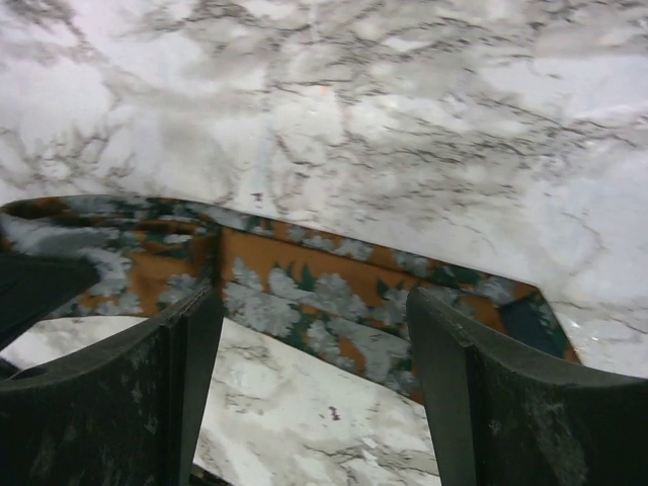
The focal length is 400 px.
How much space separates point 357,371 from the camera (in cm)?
22.0

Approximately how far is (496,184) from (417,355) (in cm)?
9.4

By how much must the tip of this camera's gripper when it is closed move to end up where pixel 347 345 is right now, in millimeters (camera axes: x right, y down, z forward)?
(17, 35, 68)

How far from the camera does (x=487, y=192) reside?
0.599 feet

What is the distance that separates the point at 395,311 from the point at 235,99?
14.5cm

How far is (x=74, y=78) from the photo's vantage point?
0.866ft

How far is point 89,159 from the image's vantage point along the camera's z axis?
27.3cm

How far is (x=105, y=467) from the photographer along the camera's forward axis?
0.241 ft

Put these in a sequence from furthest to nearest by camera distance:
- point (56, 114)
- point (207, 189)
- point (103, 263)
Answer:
point (56, 114), point (207, 189), point (103, 263)

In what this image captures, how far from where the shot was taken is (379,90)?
19.2cm

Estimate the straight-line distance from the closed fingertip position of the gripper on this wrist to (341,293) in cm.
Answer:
6.5

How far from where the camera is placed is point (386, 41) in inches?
7.31

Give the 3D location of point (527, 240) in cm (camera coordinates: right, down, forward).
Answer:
(9.1, -0.2, 18.0)

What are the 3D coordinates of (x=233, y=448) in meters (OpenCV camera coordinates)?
(-0.066, 0.142, 0.277)

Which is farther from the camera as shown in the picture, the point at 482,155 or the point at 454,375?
the point at 482,155

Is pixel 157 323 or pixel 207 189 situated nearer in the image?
pixel 157 323

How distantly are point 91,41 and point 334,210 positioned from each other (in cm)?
19.6

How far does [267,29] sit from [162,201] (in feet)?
0.386

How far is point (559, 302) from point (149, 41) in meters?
0.266

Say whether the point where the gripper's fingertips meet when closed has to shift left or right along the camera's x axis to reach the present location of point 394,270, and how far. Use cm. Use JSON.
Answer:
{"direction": "right", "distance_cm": 4.0}

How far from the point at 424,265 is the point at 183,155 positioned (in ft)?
0.518

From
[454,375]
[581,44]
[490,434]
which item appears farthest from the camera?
[581,44]

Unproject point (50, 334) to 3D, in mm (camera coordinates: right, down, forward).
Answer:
(-235, 75, 332)

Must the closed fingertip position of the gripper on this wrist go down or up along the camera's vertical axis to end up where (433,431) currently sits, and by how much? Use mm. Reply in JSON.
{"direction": "down", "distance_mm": 34}

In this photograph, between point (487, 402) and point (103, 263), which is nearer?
point (487, 402)

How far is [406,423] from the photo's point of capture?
22.2 cm

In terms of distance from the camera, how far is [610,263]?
0.557 ft
